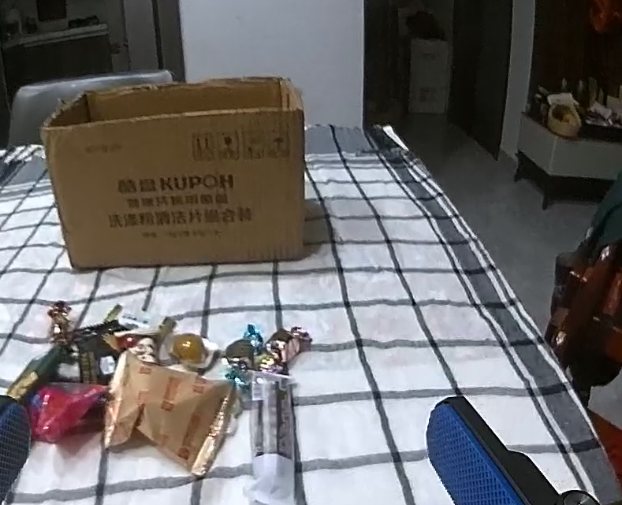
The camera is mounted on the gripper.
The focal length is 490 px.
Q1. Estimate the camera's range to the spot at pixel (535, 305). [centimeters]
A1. 160 centimeters.

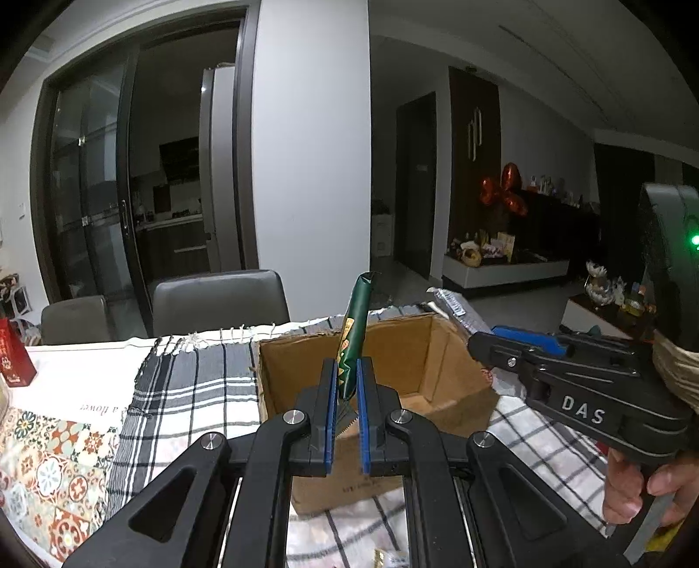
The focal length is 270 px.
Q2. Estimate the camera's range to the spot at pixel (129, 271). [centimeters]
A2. 117 centimeters.

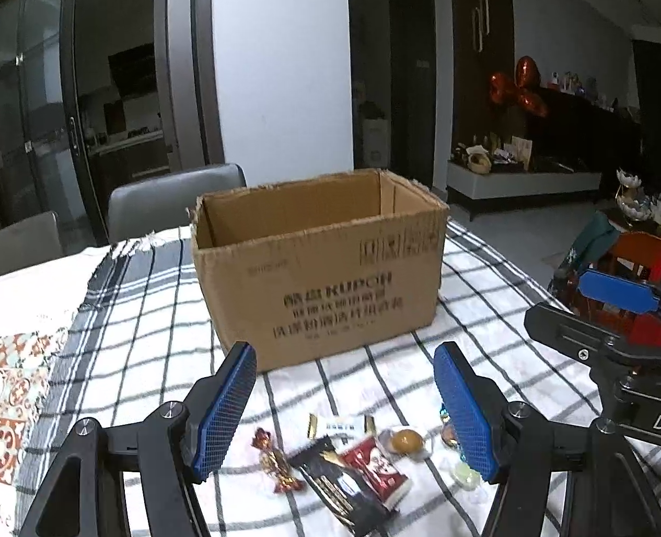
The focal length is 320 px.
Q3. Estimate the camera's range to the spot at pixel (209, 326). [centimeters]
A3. 39 centimeters.

